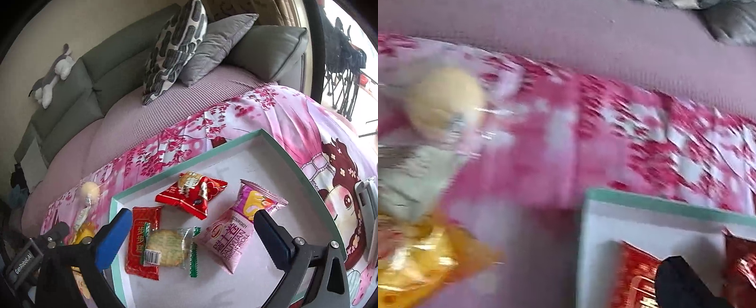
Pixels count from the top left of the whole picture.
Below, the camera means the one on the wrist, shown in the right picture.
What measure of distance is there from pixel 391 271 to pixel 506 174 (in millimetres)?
122

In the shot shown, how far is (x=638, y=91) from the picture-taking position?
1.242ft

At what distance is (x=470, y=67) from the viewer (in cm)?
31.1

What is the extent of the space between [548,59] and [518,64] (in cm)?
3.9

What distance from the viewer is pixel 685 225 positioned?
0.272 m

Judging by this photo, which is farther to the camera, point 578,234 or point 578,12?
point 578,12

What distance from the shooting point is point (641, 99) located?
37.1 centimetres

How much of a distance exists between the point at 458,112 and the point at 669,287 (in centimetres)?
17.9

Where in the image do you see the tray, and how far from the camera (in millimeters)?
(678,208), 258 millimeters

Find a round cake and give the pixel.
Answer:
[443,103]

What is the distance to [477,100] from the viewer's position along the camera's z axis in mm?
246

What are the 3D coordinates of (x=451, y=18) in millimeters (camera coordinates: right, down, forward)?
(-122, -150, 356)

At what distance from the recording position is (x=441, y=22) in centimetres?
35.2

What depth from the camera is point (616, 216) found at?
256mm

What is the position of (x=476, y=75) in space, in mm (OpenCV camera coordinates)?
(-79, -71, 307)

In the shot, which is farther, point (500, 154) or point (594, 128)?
point (594, 128)

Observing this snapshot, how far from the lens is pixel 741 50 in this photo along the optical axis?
512mm

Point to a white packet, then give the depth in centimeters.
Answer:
(401, 174), 18.5 centimeters

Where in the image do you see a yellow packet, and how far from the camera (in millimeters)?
(401,269), 149 millimeters

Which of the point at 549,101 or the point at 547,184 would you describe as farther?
the point at 549,101

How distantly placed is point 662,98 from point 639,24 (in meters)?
0.122
